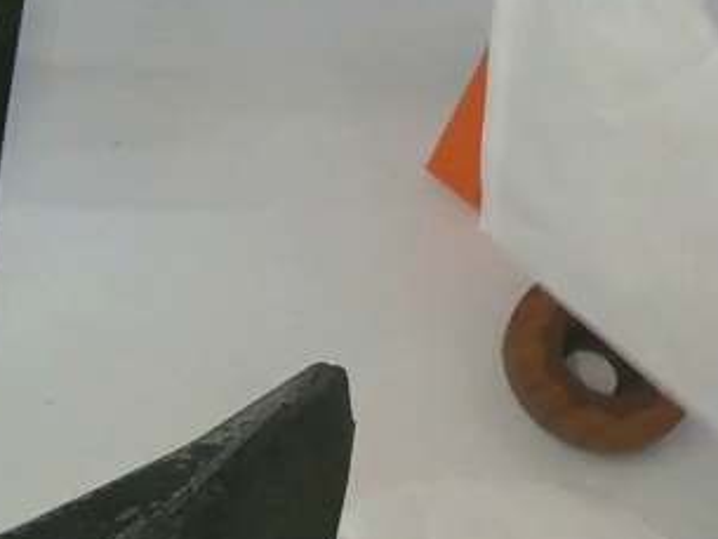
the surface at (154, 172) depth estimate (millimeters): 543
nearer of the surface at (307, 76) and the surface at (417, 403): surface at (417, 403)
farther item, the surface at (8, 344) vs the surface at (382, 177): surface at (382, 177)
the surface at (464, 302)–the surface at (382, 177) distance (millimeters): 87
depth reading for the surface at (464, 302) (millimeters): 527
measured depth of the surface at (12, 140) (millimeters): 542
